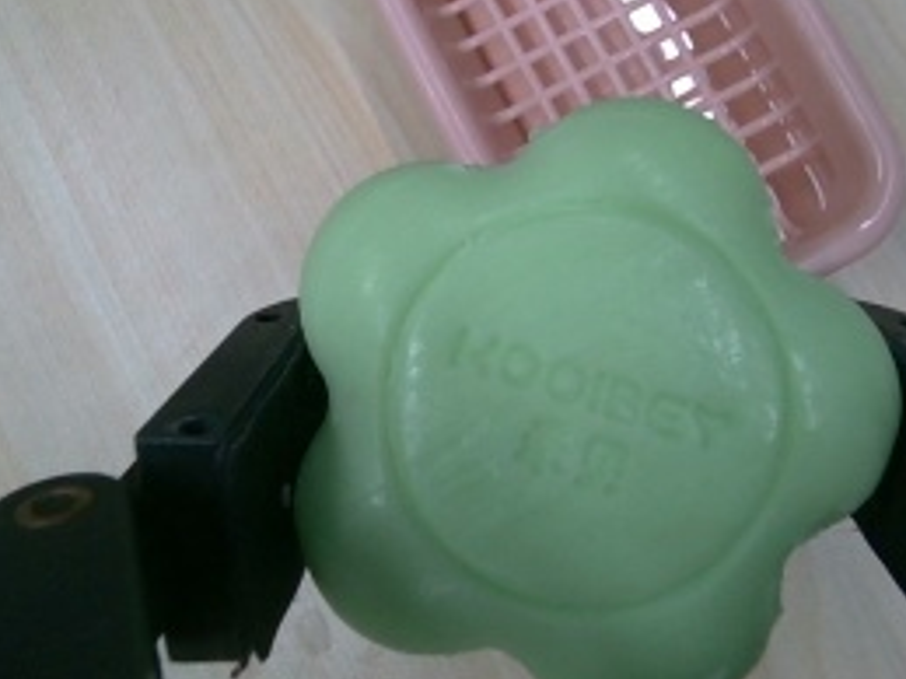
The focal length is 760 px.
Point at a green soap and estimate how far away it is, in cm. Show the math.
Position in the image: (613, 393)
Edge pixels: (335, 399), (898, 408)
Span in the image = √((898 - 335)² + (408 - 399)²) = 563 px
Physical span ≈ 5.6 cm
Distance = focal length × physical span / span in the image = 760 × 5.6 / 563 = 7.6 cm
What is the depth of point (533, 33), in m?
0.18
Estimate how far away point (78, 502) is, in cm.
6.5
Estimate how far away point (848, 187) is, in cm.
16.5
